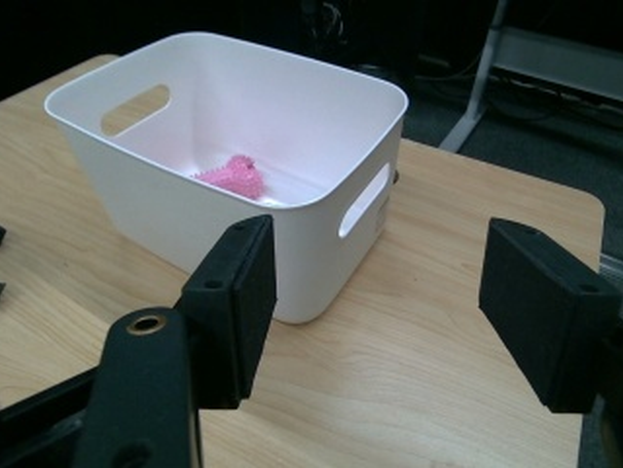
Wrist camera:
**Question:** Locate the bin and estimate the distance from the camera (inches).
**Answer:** (224, 147), 20.1 inches

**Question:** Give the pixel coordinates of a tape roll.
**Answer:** not in frame

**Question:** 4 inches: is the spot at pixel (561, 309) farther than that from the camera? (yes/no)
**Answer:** no

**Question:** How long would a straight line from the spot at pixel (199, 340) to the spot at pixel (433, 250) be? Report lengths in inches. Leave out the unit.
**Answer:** 14.6

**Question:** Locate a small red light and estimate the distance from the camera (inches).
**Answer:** not in frame

